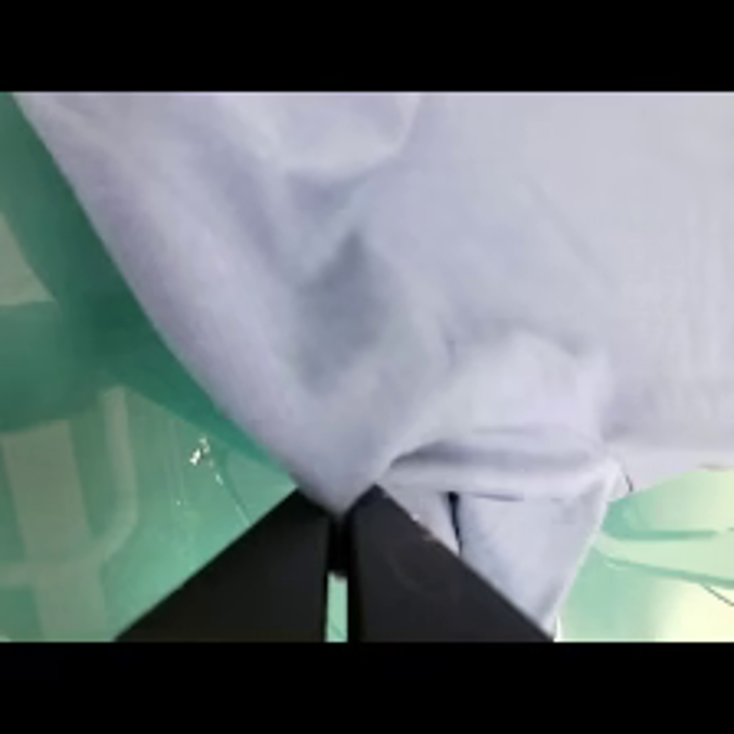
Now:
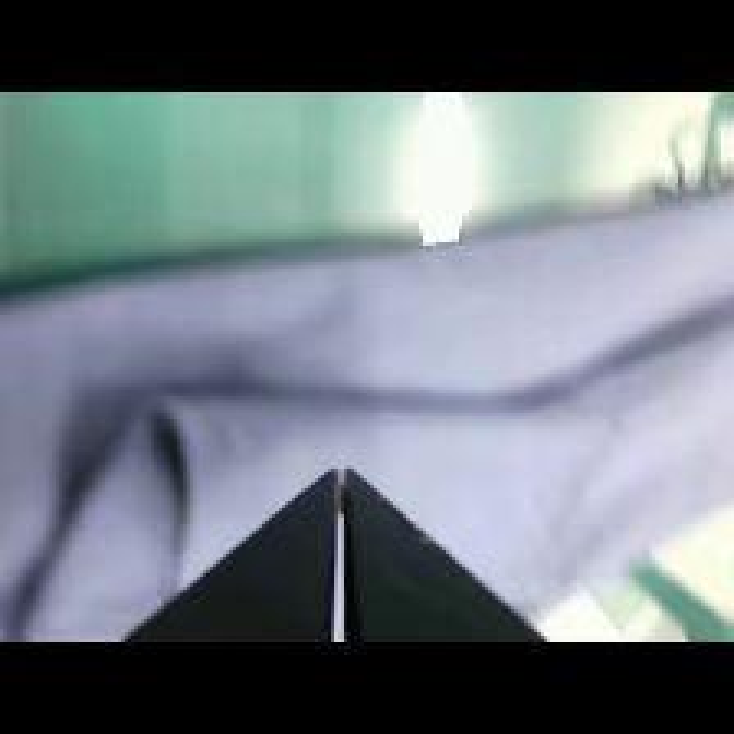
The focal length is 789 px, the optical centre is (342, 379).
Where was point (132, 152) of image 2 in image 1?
out of view
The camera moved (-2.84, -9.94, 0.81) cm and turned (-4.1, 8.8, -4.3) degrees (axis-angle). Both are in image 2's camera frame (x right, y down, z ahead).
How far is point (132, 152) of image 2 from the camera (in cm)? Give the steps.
Match in image 1: out of view, so can't triangulate
Estimated depth: about 22.7 cm
